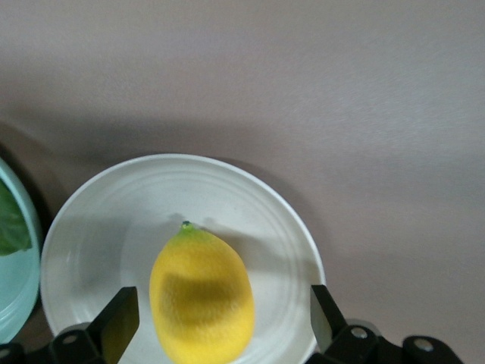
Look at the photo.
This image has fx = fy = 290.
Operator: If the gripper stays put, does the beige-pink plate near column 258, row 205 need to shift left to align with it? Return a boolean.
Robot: True
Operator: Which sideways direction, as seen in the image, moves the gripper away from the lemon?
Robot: Right
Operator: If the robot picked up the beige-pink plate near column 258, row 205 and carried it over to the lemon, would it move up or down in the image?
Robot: Down
